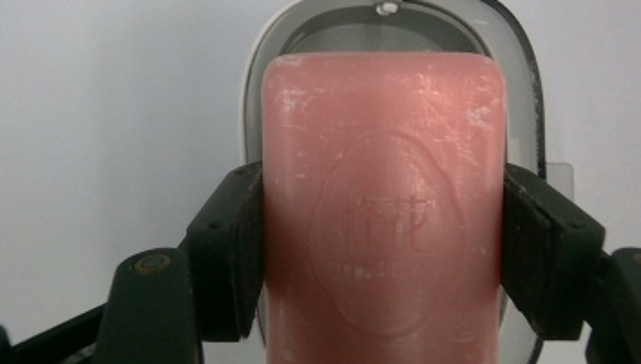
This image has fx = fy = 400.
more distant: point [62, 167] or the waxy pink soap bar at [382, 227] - point [62, 167]
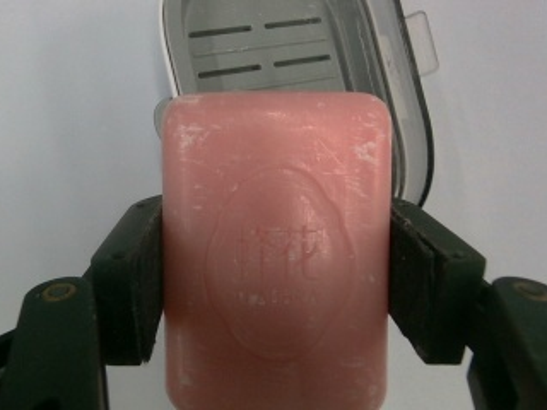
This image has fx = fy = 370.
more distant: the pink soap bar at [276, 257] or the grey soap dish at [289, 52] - the grey soap dish
